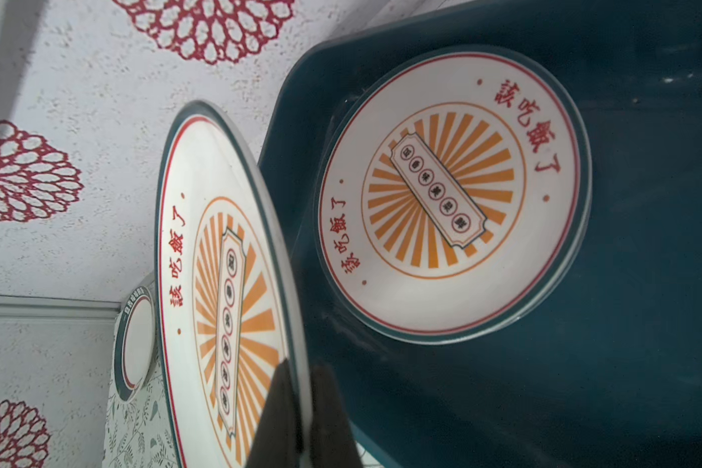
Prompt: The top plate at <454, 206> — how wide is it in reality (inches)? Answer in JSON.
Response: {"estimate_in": 6.8}

